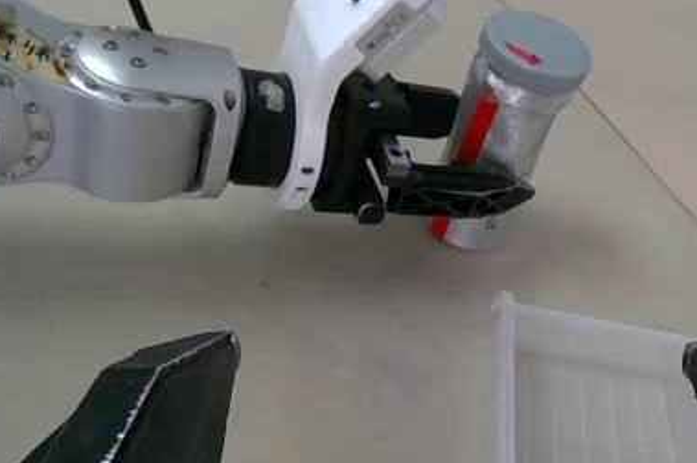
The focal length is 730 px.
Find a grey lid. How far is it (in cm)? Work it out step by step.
Pixel: (525, 46)
Endpoints: (484, 25), (586, 76)
Span in pixels = √((586 - 484)² + (76 - 25)²) = 114 px
True span ≈ 5.0 cm
Distance from the camera = focal length × true span / span in pixels = 730 × 5.0 / 114 = 32.0 cm
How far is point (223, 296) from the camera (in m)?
0.333
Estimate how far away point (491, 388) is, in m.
0.331
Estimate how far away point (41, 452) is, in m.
0.066
